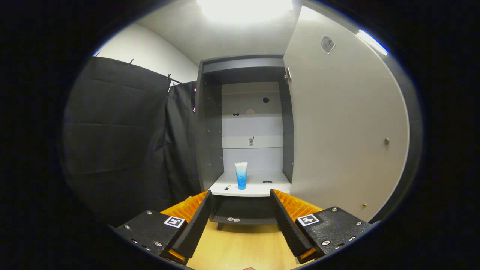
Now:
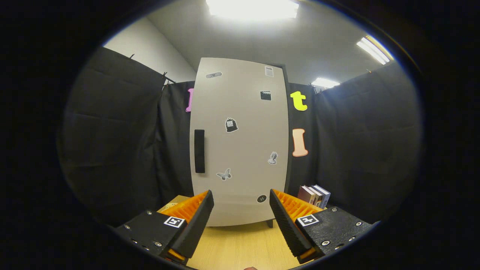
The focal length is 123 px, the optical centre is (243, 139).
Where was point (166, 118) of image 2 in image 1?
[174, 120]
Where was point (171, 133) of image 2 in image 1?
[180, 134]
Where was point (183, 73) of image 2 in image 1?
[189, 72]
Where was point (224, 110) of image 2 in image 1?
moved
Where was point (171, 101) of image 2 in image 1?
[178, 102]
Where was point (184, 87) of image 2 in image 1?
[190, 87]
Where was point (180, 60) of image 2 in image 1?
[184, 61]
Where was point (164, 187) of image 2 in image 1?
[176, 188]
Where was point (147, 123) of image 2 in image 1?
[155, 126]
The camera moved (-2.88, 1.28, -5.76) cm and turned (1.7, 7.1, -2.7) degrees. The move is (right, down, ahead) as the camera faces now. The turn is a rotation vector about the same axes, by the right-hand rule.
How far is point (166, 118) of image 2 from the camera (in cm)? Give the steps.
In image 1: (174, 120)
Lens distortion: too large to triangulate
Depth ~ 105.9 cm
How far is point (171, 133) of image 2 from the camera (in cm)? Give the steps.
In image 1: (180, 134)
Lens distortion: too large to triangulate
Depth ~ 104.3 cm
